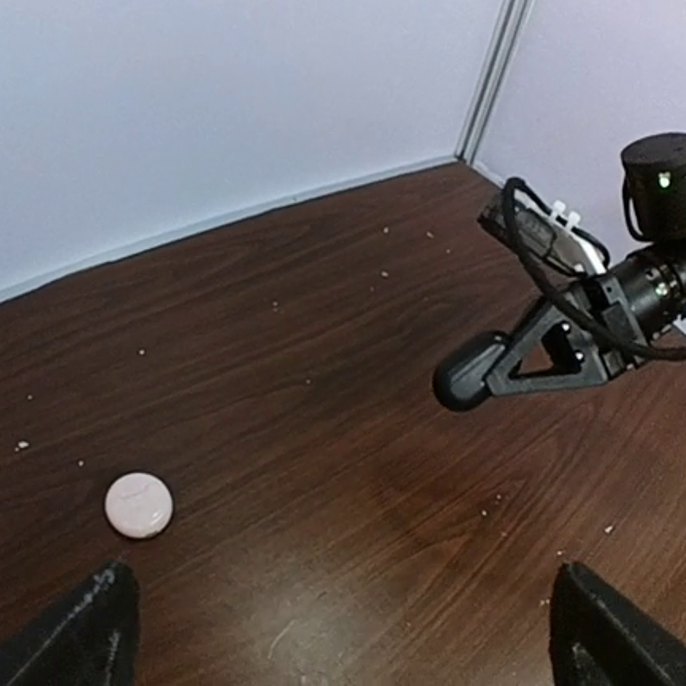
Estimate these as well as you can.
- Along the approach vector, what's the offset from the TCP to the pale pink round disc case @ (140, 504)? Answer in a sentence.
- Moving straight along its axis, the tool tip reaches the level of the pale pink round disc case after 7.8 inches.
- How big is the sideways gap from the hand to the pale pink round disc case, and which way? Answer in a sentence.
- Measured left/right from the fingertips, the pale pink round disc case sits 5.7 inches left.
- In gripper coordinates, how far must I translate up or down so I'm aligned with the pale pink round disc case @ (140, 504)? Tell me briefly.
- The gripper should go 6.9 inches down.
